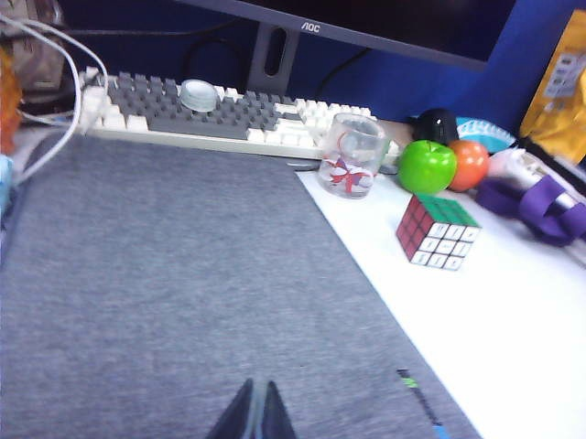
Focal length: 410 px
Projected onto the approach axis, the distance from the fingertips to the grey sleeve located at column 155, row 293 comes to 6.2 inches.
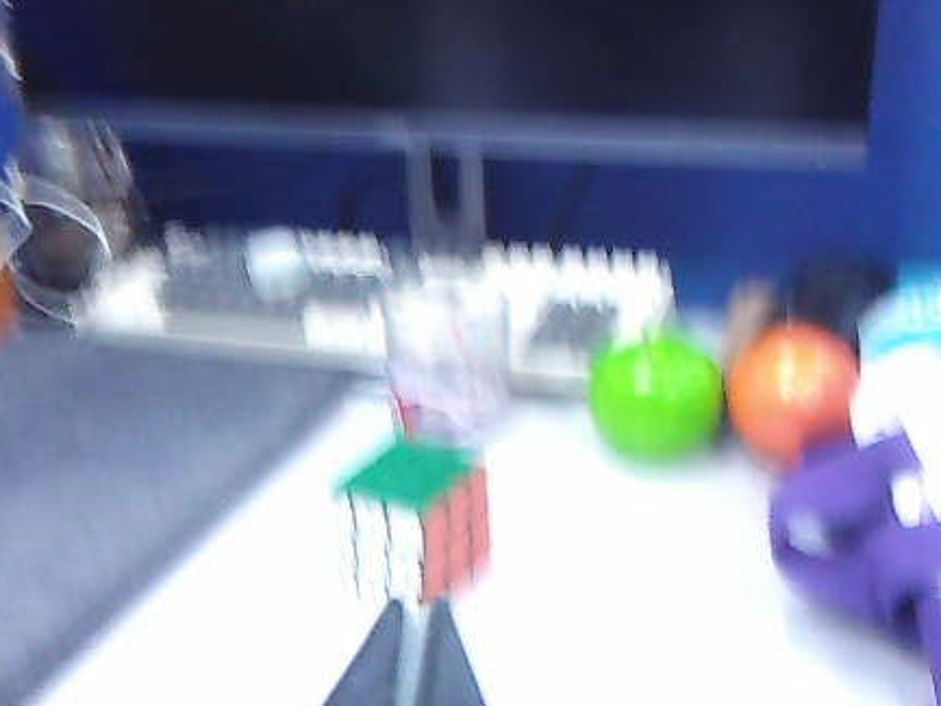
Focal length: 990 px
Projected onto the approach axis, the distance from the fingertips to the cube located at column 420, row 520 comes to 9.5 inches.
